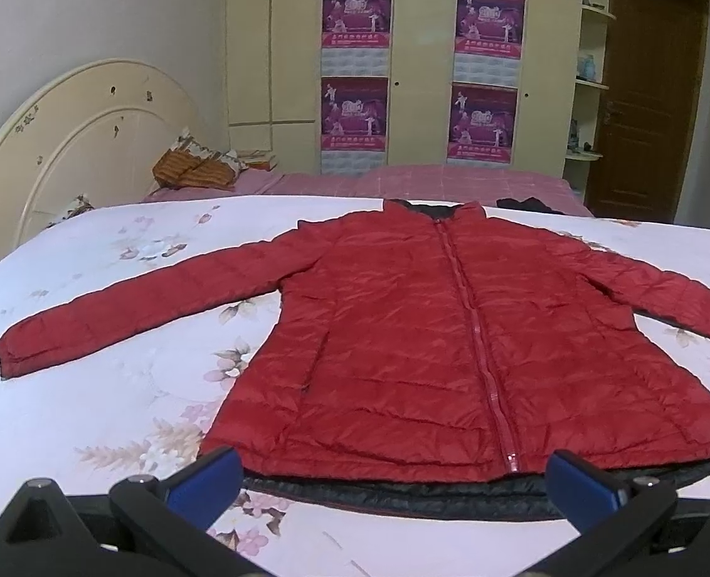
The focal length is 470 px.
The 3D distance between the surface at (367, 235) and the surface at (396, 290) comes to 16.8 cm.
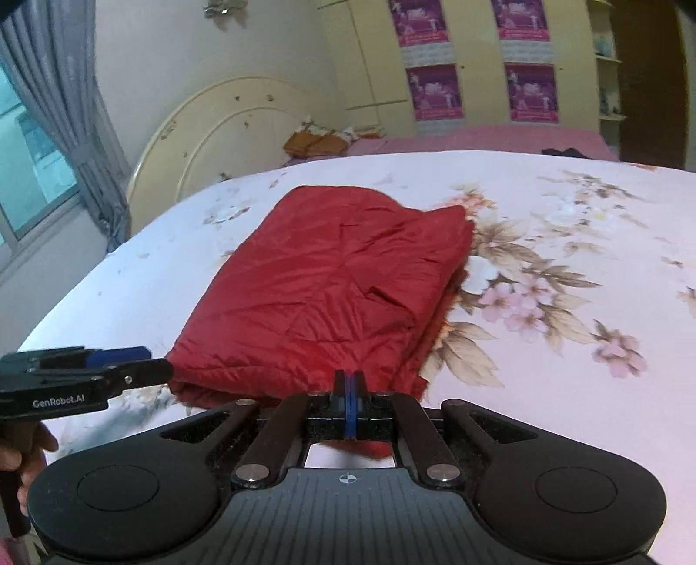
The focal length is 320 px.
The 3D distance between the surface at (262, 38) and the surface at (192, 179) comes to 109.7 cm.
